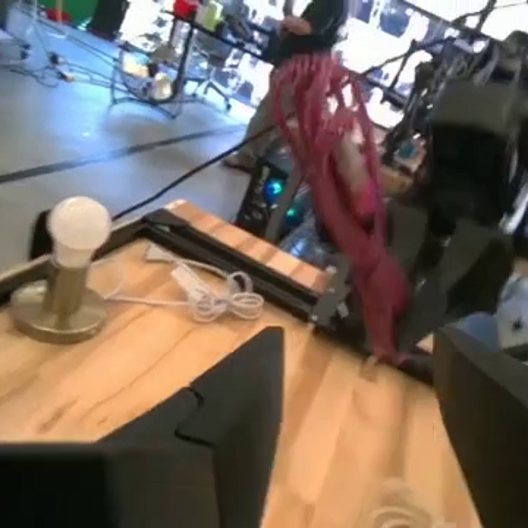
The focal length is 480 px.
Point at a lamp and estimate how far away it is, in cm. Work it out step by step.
Pixel: (56, 307)
Endpoints: (56, 344), (64, 201)
Size in the image = sqrt((64 - 56)**2 + (344 - 201)**2) = 143 px
Actual size ~ 15.5 cm
Depth = focal length * actual size / size in the image = 480 * 15.5 / 143 = 52.0 cm
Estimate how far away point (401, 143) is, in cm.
211.6
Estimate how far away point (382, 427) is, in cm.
61.0
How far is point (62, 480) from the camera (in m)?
0.036
